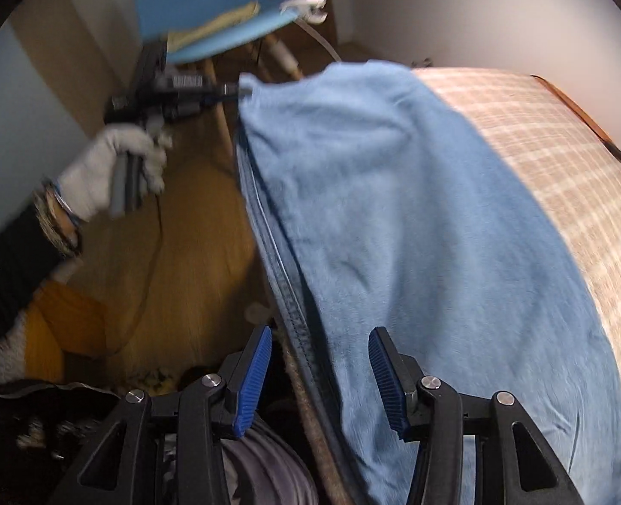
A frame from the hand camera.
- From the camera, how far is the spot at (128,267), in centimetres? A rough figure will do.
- That's 93 centimetres.
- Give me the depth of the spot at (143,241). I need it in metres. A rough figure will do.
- Around 0.96 metres.
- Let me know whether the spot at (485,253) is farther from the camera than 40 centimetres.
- Nope.
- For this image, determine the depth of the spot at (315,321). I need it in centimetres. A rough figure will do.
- Its depth is about 18 centimetres.
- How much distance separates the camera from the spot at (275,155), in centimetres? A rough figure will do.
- Around 25 centimetres.
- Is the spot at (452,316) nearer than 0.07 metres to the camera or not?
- Nope.
